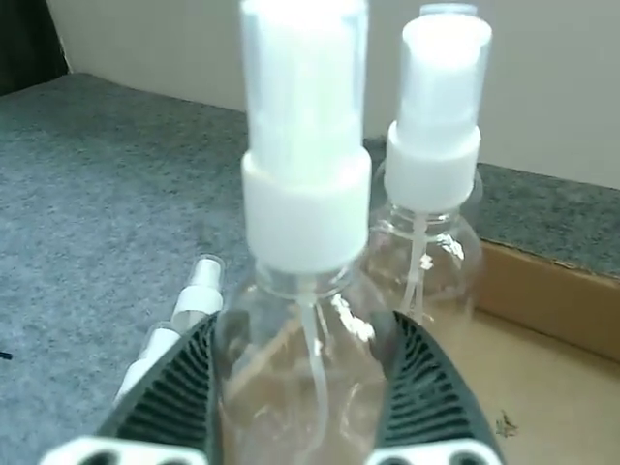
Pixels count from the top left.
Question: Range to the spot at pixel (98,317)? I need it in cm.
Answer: I'd estimate 22.9 centimeters.

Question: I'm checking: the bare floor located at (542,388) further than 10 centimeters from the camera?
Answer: yes

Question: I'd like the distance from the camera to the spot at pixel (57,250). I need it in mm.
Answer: 276 millimeters.

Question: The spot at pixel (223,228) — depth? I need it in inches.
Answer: Roughly 11.4 inches.

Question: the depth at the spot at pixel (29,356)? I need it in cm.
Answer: 21.0 centimeters, roughly.

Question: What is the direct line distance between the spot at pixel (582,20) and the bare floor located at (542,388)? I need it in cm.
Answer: Looks like 23.4 centimeters.

